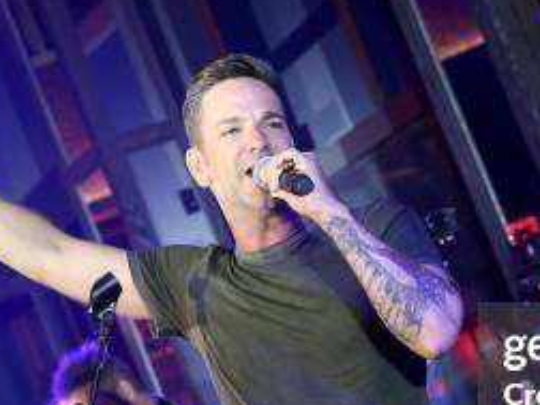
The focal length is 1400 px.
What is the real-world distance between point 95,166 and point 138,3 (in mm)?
970

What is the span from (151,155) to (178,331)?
203 inches

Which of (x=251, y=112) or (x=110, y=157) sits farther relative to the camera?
(x=110, y=157)

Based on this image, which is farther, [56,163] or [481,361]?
[56,163]

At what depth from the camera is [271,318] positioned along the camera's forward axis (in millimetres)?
2454

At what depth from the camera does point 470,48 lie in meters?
5.92

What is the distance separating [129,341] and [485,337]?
273 centimetres

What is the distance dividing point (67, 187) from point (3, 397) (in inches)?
72.2

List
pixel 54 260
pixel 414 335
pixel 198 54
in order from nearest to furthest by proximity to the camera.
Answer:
1. pixel 414 335
2. pixel 54 260
3. pixel 198 54

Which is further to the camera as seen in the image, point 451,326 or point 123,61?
point 123,61

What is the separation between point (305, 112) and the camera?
22.9 feet

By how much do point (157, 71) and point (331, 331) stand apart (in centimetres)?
539

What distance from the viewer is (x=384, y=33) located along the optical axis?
20.9 ft

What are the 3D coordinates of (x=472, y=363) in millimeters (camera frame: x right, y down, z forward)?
(898, 714, 6173)

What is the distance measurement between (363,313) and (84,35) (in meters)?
6.05

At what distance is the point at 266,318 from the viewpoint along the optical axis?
2.46 meters

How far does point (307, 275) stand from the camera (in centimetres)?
248

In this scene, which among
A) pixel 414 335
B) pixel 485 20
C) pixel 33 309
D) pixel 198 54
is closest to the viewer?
pixel 414 335

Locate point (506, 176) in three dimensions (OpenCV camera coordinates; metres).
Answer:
(0.99, -0.11, 5.84)

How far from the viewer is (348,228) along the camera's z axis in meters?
2.31

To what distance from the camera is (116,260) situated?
9.04 feet

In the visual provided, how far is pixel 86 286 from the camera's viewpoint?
9.10ft

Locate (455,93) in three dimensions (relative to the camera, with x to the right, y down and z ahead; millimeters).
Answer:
(781, -461, 5883)
